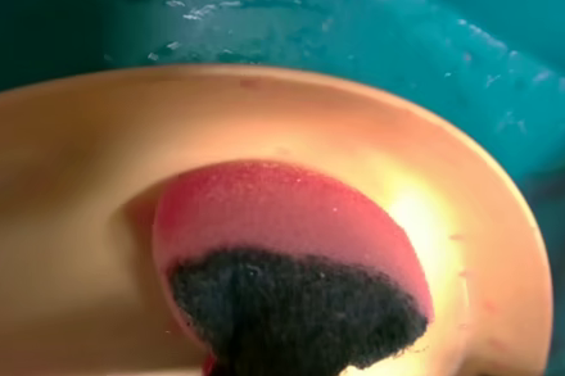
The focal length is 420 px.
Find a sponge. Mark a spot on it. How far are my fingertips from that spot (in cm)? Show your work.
Where the fingertips would meet: pixel (257, 358), depth: about 9.5 cm
Sponge: pixel (284, 256), depth: about 8.0 cm
Ahead = object depth - fingertip depth = 8.0 - 9.5 = -1.5 cm
Right of the fingertips: about 0.5 cm
Down from the fingertips: about -2.5 cm
Distance = sqrt(ahead^2 + right^2 + down^2) = sqrt((-1.5)^2 + 0.5^2 + (-2.5)^2) = 3.0 cm
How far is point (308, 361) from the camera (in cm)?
7.4
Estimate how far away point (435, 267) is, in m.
0.111
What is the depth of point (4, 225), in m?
0.076
